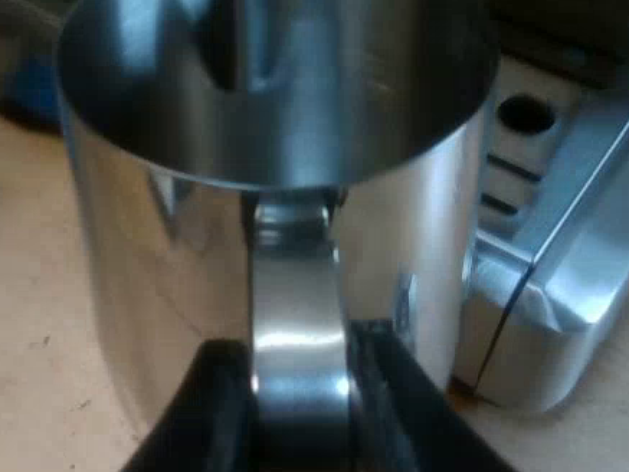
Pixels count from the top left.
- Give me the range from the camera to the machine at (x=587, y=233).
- Depth: 0.27 meters.
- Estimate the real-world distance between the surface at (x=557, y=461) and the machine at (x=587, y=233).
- About 0.07 meters, straight-line.
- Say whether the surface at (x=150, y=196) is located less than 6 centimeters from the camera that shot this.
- No
